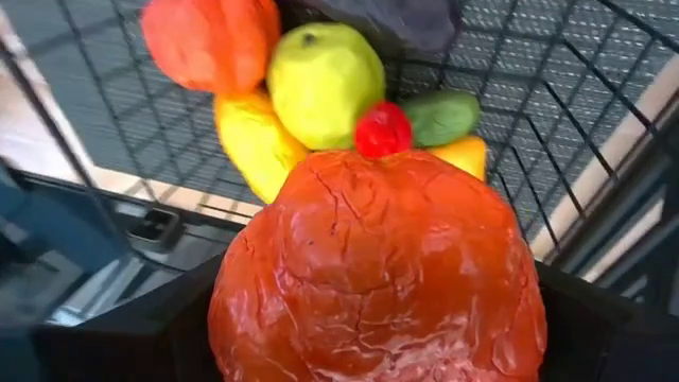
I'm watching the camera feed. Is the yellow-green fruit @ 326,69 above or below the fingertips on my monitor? above
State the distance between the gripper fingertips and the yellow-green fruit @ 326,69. about 11 cm
